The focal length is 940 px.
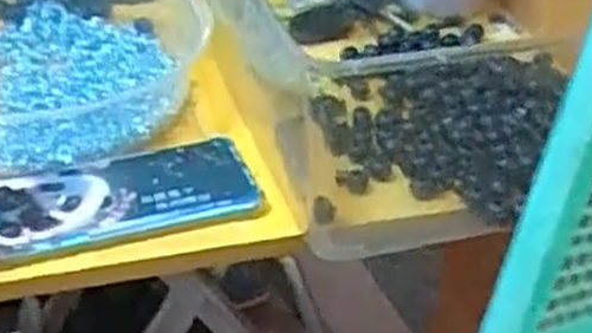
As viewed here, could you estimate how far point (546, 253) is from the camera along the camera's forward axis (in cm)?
36.2

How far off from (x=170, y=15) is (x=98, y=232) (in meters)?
0.314

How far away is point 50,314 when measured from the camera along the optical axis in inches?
45.13

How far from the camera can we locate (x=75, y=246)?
566mm

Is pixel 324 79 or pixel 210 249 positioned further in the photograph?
pixel 324 79

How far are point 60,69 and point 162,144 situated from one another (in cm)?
14.1

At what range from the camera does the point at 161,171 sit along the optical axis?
61.6cm

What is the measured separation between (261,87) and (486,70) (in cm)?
17.5

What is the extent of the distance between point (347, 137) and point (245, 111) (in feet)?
0.301

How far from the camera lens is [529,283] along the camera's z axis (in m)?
0.368

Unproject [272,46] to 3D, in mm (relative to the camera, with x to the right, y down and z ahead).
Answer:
(-17, -88, 698)

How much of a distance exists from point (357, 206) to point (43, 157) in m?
0.209

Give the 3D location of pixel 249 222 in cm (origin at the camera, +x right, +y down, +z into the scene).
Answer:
(-2.9, 3.5, 58.8)

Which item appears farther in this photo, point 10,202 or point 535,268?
point 10,202

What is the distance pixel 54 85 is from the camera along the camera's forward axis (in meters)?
0.712

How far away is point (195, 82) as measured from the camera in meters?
0.744

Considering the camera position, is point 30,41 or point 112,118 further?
point 30,41

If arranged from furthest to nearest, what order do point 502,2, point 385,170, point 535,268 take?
point 502,2
point 385,170
point 535,268

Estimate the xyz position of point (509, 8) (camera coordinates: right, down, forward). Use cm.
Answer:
(21.2, -15.6, 93.7)

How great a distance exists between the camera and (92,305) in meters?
1.134

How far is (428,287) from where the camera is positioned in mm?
1144

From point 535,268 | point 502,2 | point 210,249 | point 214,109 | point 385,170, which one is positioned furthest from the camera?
point 502,2

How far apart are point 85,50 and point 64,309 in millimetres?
485
